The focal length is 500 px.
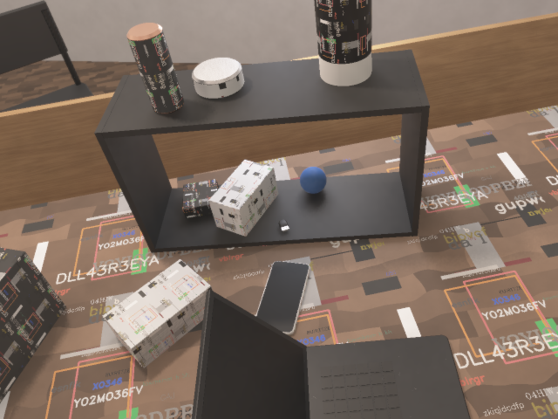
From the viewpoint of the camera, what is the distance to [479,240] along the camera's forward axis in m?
0.932

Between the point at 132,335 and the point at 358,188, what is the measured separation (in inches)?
21.00

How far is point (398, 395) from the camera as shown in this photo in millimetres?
732

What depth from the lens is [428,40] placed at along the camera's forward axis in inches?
47.81

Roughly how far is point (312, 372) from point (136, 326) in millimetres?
294

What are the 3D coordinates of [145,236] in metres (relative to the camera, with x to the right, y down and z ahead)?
(-0.260, 0.052, 0.986)

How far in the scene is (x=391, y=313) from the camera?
0.846m

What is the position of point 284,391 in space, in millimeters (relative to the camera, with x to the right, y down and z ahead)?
(8, 259, 713)

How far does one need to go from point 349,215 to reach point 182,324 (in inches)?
15.22

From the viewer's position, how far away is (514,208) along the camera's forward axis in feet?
3.206

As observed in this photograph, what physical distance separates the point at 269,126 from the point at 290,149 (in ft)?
0.329

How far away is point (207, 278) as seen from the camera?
0.956 m

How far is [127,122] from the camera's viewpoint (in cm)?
82.7

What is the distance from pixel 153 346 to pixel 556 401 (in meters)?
0.620

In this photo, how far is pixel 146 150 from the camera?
1.004 metres

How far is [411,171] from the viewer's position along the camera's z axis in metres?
0.900

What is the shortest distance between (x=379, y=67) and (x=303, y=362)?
1.658 feet

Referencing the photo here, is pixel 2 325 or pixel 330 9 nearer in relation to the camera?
pixel 330 9

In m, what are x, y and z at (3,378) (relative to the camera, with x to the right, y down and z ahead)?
(-0.444, 0.272, 0.827)
